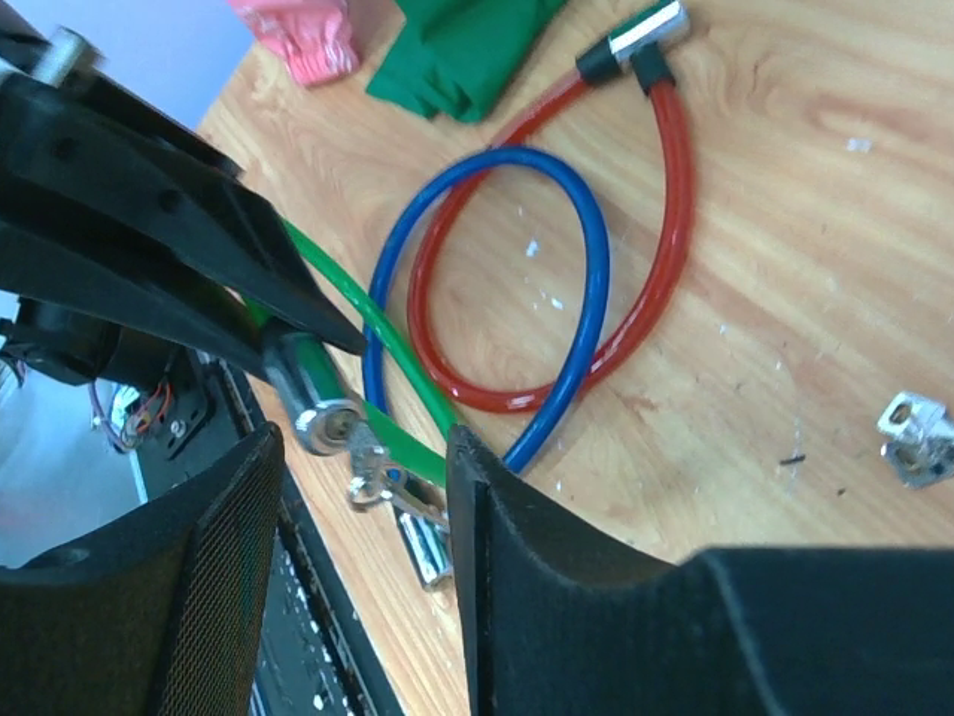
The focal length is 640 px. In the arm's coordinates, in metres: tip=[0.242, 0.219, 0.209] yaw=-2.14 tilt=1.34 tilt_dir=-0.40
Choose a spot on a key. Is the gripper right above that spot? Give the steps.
Key: at (913, 421)
Going straight down, the gripper lands at: (638, 537)
Error right in the picture ≈ 0.110 m
Error up in the picture ≈ 0.031 m
Picture right, in the arm's axes = (cos(yaw), sin(yaw)) = (cos(-2.14), sin(-2.14)) = (-0.539, -0.842)
Picture up, in the arm's axes = (-sin(yaw), cos(yaw)) = (0.842, -0.539)
Move = error right × picture right + error up × picture up = 0.110 × (-0.539, -0.842) + 0.031 × (0.842, -0.539) = (-0.033, -0.109) m
Target = tip + move = (0.242, 0.219) + (-0.033, -0.109) = (0.209, 0.110) m
Length of the move = √((-0.033)² + (-0.109)²) = 0.114 m
Lined up (within 0.02 m)? 0.114 ≥ 0.02, so no
